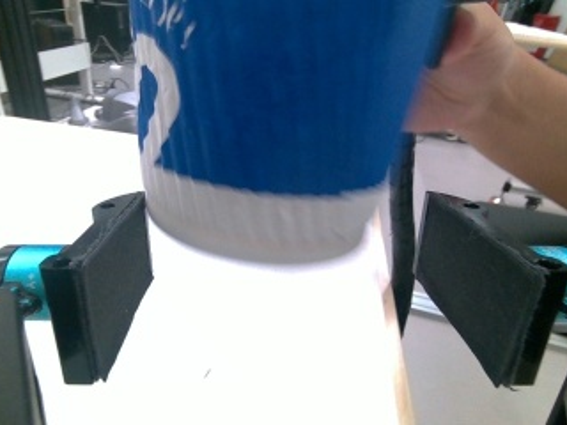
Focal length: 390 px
The spot at pixel (473, 123) appears at a camera distance of 9.5 in.
The spot at pixel (59, 62) lies at a distance from the spot at pixel (426, 170) of about 87.7 in.
Out of the spot at pixel (250, 284) and the spot at pixel (59, 62), the one further from the camera is the spot at pixel (59, 62).
distance from the spot at pixel (250, 284) to the spot at pixel (543, 234) is roughly 9.1 in
Looking at the spot at pixel (543, 234) and the spot at pixel (426, 170), the camera sits closer to the spot at pixel (543, 234).
